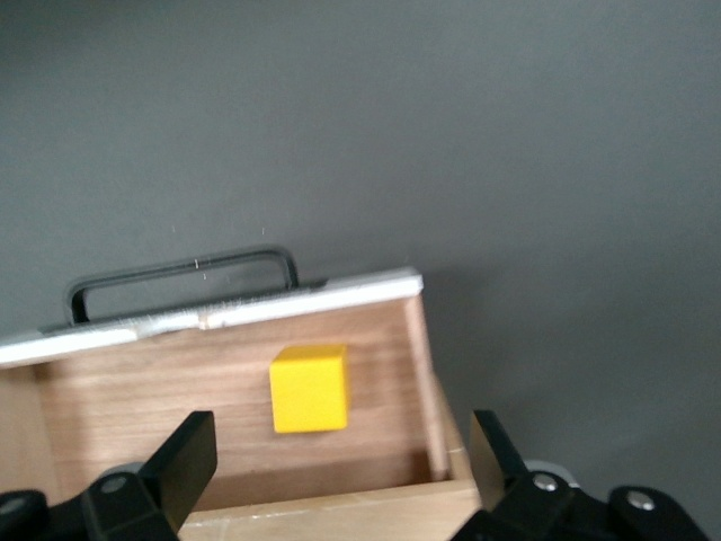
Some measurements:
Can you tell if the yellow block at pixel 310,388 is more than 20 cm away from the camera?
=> Yes
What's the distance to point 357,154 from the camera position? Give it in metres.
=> 0.443
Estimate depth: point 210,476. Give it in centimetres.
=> 14.4
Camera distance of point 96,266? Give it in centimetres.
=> 45.7
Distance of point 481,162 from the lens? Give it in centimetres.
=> 44.3
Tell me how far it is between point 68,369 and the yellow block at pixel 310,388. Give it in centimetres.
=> 20.0
